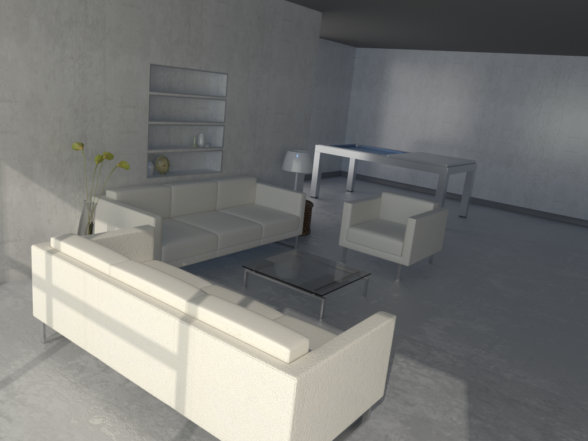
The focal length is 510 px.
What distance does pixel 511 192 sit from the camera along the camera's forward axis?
841 centimetres

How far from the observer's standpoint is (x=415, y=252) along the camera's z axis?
462 centimetres

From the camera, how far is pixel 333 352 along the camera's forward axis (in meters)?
2.01

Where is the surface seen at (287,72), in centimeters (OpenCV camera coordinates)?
(-7, -167, 575)

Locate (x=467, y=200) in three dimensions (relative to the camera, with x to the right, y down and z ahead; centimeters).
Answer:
(257, -29, 754)

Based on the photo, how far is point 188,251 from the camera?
398 cm

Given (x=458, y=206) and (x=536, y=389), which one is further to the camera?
(x=458, y=206)

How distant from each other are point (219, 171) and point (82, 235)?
1872mm

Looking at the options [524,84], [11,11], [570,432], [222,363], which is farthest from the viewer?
[524,84]

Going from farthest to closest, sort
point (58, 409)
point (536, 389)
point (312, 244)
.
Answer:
point (312, 244) > point (536, 389) > point (58, 409)

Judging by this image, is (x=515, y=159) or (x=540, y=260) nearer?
(x=540, y=260)

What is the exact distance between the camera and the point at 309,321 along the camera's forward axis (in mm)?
3616

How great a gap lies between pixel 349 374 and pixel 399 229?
2936 mm

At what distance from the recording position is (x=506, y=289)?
471cm

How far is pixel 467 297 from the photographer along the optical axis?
14.5 feet

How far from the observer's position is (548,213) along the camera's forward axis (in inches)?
320

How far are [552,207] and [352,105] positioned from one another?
4064 millimetres

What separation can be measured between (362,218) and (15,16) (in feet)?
10.9

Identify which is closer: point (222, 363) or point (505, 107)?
point (222, 363)

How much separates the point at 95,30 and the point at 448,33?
4.57 m

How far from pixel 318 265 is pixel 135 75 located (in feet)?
7.17

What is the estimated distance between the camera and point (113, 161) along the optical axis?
4235 millimetres

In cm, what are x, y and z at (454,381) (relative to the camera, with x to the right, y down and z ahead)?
(95, 96, 303)
